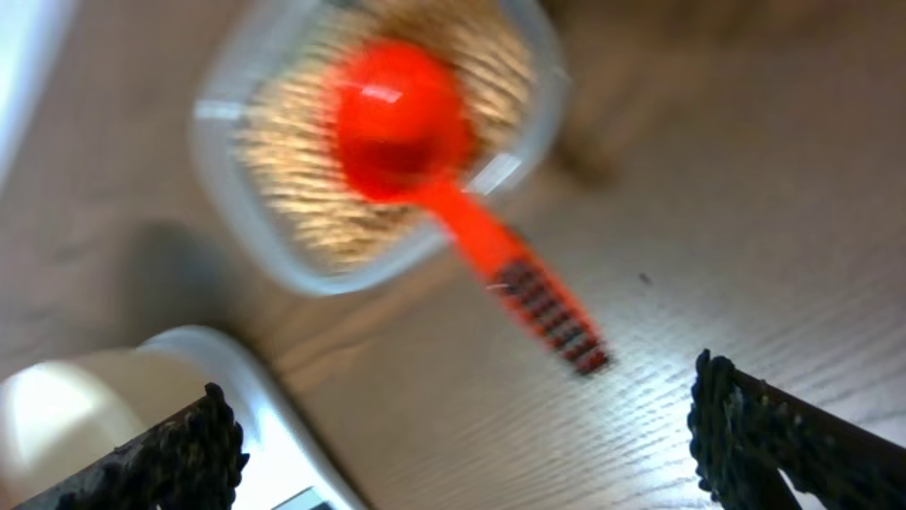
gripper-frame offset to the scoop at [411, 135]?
left 1.7 centimetres; up 3.5 centimetres; forward 13.0 centimetres
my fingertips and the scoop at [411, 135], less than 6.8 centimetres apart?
no
